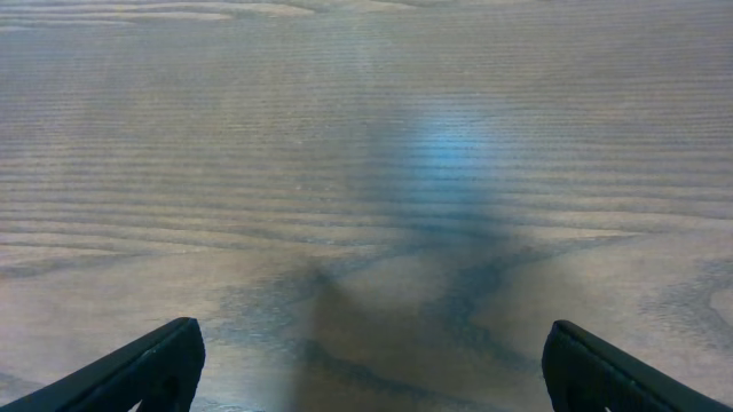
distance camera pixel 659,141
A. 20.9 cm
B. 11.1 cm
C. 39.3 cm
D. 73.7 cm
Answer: A
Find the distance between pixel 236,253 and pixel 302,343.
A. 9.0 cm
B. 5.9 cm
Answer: B
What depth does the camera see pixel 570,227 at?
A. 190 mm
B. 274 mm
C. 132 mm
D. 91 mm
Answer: A
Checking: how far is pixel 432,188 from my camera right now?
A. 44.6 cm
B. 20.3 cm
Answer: B
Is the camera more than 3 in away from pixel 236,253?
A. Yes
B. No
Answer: A
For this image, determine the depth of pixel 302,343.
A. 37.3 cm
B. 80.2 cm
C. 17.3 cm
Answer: C
